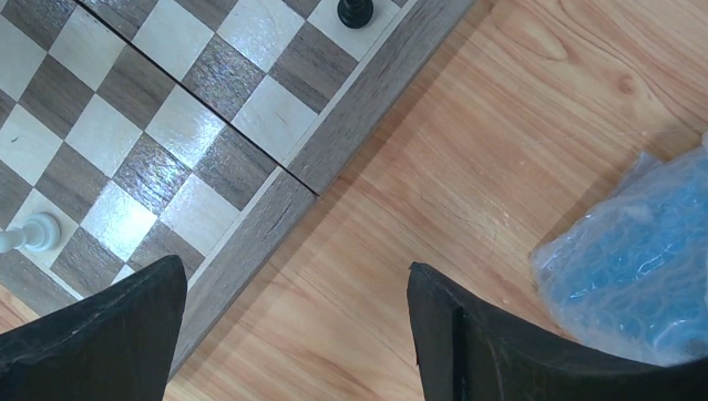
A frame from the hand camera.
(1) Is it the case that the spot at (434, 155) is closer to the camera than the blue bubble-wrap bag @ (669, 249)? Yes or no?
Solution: No.
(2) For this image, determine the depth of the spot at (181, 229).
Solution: Roughly 22.6 cm.
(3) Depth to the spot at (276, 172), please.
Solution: Roughly 22.2 cm.
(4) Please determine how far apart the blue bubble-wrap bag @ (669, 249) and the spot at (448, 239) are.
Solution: Roughly 9.3 cm.
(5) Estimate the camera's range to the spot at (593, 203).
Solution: Roughly 24.6 cm.
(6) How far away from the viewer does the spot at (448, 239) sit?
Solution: Roughly 24.9 cm.
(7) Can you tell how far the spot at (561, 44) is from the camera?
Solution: Roughly 23.8 cm.
